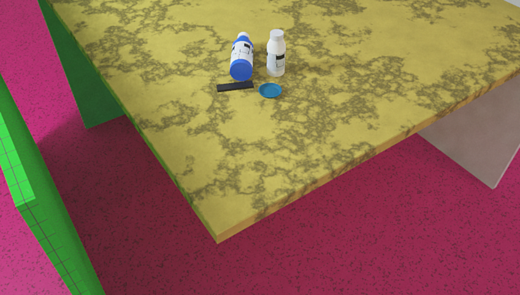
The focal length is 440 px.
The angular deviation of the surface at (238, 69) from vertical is 0 deg.
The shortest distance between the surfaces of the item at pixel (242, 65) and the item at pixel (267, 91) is 0.035 m.
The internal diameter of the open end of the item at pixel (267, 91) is 0.049 m.
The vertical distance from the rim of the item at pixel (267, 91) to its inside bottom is 0.007 m.
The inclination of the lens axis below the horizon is 45 deg.
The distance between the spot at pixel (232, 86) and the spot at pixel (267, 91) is 0.080 m.
